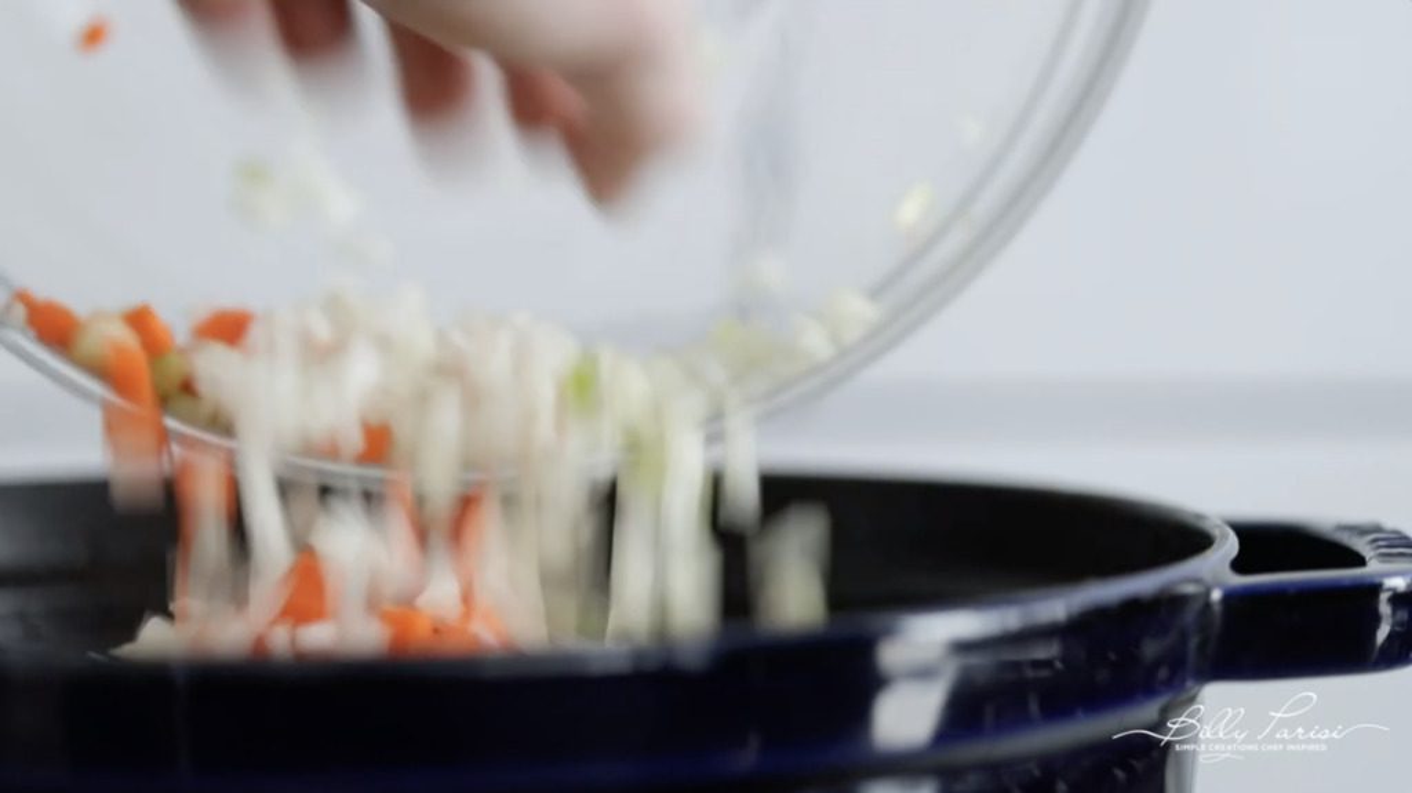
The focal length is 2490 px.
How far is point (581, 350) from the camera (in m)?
0.617
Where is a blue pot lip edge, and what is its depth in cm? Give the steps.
Position in the image: (750, 637)
Edges: (4, 664), (1233, 553)
Apparent size = √((1233 − 4)² + (664 − 553)²) = 1234 px
Physical size ≈ 23.0 cm
Distance from the camera = focal length × physical size / apparent size = 2490 × 23.0 / 1234 = 46.4 cm
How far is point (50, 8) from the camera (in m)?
0.583
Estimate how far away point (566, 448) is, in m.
0.625
